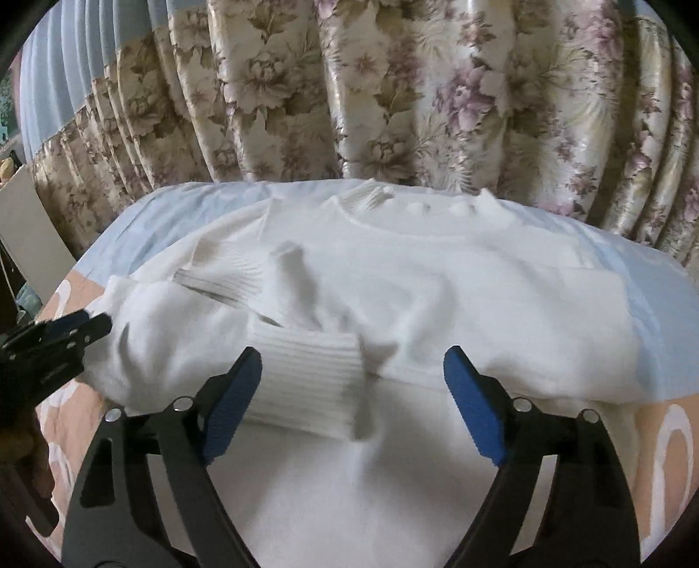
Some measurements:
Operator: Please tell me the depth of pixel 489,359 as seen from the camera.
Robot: About 14.8 centimetres.
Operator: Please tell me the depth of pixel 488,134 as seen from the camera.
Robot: About 32.1 centimetres.
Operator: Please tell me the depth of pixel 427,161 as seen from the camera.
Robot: About 48.7 centimetres.
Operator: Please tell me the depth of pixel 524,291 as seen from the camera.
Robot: About 17.2 centimetres.
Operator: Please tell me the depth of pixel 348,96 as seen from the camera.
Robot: About 38.9 centimetres.
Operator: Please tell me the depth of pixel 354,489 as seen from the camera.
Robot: About 10.7 centimetres.
